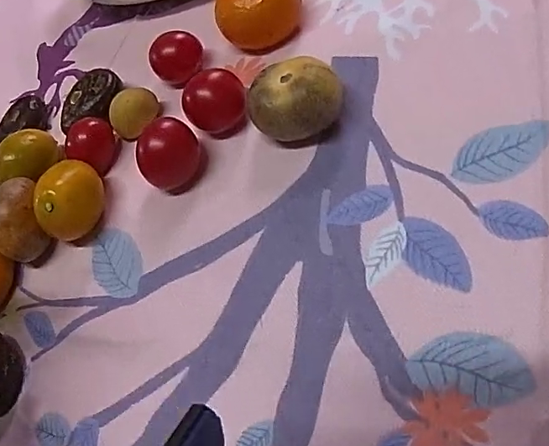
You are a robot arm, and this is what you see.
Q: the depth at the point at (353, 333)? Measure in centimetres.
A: I'd say 18.0 cm.
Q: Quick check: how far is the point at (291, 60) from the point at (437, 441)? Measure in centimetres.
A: About 16.8 cm, straight-line.
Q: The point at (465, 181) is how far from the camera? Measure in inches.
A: Close to 7.6 in.
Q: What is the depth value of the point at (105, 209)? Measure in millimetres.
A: Depth: 258 mm.
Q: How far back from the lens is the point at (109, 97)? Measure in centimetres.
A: 27.7 cm.
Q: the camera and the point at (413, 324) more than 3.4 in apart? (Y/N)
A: Y
